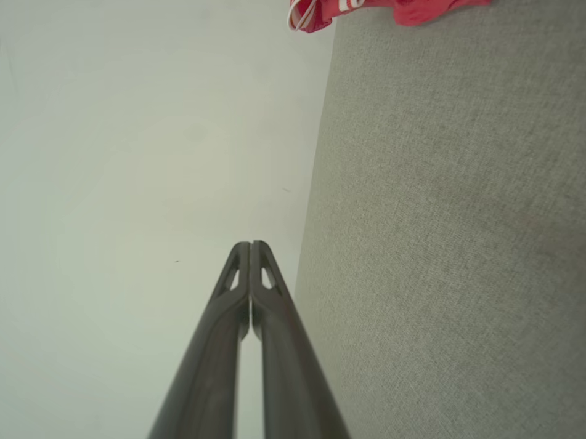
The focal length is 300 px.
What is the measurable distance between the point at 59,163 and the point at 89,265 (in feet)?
0.721

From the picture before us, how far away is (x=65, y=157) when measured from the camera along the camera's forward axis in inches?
20.95

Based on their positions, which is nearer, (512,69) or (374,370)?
(512,69)

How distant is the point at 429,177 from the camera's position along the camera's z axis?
0.212m

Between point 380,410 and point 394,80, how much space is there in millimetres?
276

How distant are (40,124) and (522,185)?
0.667m

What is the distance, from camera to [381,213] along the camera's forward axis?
26.9 centimetres

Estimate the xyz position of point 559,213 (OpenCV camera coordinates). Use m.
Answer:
(0.112, -0.002, 0.135)

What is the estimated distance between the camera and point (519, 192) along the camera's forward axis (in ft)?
0.501

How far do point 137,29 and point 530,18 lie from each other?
56.8 centimetres

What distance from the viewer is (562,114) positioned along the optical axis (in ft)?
0.448

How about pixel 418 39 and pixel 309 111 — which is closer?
pixel 418 39

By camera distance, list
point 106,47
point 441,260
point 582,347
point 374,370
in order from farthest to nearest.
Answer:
point 106,47, point 374,370, point 441,260, point 582,347

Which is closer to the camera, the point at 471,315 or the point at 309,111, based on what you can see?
the point at 471,315

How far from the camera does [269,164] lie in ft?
2.064

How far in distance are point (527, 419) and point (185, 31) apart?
0.641 metres

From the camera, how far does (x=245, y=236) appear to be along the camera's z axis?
2.194 feet

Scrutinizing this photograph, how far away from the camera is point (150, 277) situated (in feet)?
2.173

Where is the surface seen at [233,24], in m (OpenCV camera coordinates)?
(-0.103, -0.336, 0.536)

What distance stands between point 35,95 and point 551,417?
716mm

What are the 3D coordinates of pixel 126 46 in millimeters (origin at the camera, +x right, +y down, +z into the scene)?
(-288, -301, 515)

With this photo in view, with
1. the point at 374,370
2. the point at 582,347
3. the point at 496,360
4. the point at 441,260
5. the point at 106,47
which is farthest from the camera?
the point at 106,47

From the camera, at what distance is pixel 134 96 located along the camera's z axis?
1.786 feet
